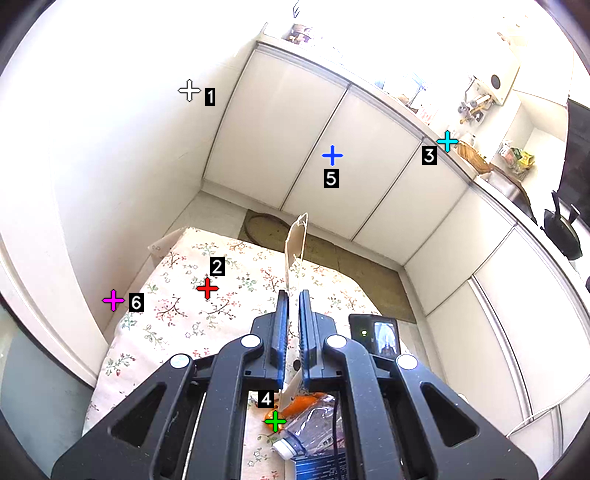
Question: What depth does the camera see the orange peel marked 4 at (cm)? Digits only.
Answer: 24.0

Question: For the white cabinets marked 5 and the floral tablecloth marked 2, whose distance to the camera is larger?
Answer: white cabinets

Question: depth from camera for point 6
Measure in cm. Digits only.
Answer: 44.0

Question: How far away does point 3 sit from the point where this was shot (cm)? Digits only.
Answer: 113.4

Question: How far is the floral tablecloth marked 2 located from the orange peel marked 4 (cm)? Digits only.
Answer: 24.9

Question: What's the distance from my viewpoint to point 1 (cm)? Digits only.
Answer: 42.3

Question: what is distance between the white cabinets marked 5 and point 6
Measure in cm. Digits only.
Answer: 92.9

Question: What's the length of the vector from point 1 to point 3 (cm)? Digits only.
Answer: 147.1

